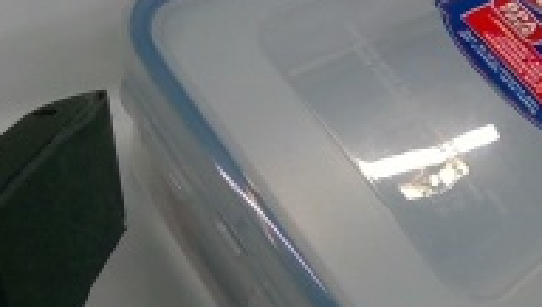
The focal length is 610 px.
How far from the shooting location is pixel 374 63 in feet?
0.488

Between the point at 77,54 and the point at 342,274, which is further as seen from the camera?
the point at 77,54

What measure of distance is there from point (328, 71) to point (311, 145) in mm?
21

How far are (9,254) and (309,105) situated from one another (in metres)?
0.079

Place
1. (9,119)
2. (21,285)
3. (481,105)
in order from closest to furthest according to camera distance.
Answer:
(21,285) < (481,105) < (9,119)

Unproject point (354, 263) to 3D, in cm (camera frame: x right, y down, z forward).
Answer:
(1.7, 2.2, 12.2)

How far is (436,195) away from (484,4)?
0.219 ft

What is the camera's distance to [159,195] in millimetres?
187

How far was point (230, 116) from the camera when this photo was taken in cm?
13.3

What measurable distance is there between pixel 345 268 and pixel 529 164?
2.23 inches

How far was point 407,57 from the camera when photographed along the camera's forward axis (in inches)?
6.00

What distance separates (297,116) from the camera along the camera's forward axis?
0.448 feet

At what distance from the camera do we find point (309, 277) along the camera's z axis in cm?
11.7

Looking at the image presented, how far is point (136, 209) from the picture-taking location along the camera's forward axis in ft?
0.609

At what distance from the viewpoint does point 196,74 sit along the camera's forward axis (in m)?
0.136

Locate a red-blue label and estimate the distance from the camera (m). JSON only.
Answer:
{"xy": [537, 52], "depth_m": 0.164}

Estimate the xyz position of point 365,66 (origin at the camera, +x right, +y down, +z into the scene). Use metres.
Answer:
(0.023, -0.021, 0.148)

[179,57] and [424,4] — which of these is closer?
[179,57]
